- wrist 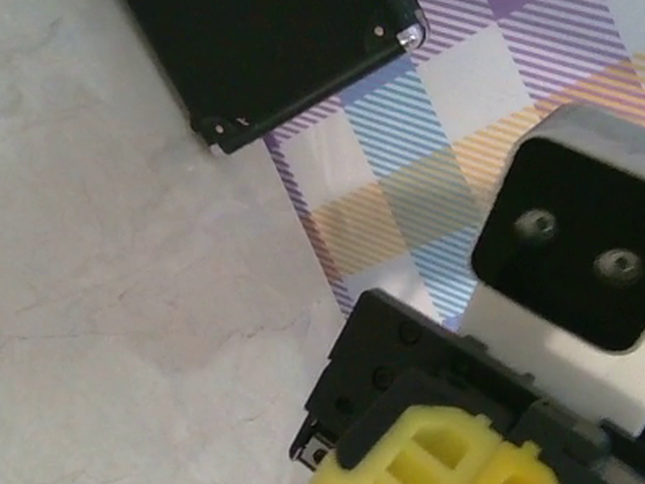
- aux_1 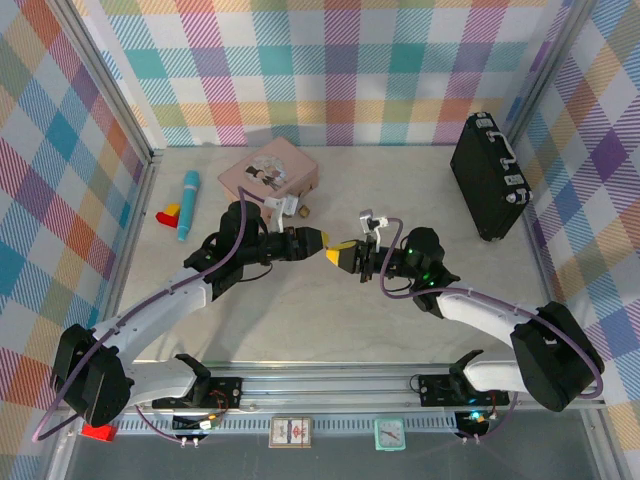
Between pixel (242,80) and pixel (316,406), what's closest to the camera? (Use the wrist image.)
Pixel (316,406)
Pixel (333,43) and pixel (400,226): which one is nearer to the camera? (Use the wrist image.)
Pixel (333,43)
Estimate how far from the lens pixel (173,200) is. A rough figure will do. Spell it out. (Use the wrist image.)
Five hundred fourteen millimetres
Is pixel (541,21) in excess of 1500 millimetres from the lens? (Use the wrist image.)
No
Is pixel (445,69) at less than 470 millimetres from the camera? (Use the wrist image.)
No
